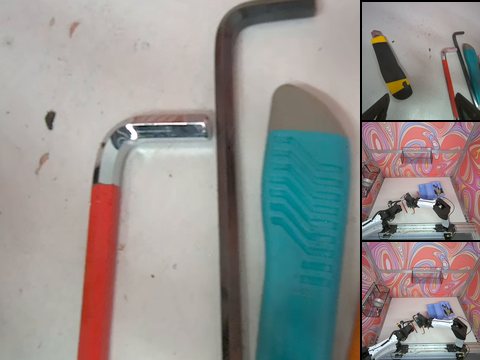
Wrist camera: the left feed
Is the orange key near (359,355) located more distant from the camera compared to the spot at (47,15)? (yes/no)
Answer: No
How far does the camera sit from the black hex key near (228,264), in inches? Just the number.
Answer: 6.1
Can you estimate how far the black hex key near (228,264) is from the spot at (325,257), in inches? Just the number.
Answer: 1.5
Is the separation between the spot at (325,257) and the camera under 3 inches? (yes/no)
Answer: No
